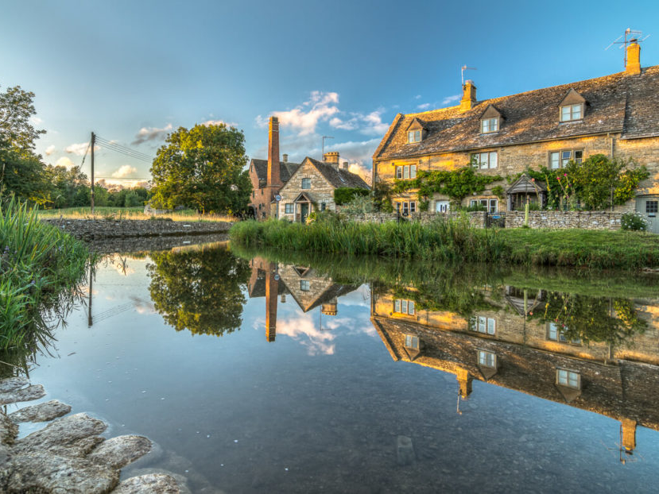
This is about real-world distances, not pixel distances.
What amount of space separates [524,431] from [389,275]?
6698 millimetres

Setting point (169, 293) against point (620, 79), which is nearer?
point (169, 293)

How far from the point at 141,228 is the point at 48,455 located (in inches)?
1153

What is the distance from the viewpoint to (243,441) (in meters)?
2.16

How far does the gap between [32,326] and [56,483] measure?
358cm

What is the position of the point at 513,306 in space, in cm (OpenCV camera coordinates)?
(273, 89, 589)

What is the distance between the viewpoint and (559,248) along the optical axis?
12.1 metres

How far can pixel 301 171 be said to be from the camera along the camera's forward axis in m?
35.8

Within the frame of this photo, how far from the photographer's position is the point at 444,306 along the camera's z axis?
19.0 ft

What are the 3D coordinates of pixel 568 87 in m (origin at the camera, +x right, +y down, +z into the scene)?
(15.01, -10.05, 25.13)

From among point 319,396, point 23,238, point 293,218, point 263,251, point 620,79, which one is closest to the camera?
point 319,396

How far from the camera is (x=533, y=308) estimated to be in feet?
19.2

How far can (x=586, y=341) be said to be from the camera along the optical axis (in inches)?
165

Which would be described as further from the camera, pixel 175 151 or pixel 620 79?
pixel 175 151

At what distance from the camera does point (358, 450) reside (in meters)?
2.12

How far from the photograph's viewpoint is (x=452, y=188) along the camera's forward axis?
26.0m

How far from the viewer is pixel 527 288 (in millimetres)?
7656

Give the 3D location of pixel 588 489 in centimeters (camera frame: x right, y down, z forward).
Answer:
(121, 114, 188)

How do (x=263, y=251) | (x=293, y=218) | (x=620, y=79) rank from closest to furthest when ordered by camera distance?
(x=263, y=251)
(x=620, y=79)
(x=293, y=218)

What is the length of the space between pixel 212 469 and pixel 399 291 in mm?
5377

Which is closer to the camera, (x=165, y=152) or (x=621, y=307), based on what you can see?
(x=621, y=307)

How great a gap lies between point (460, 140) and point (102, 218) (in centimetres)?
2508

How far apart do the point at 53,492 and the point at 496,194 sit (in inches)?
1022
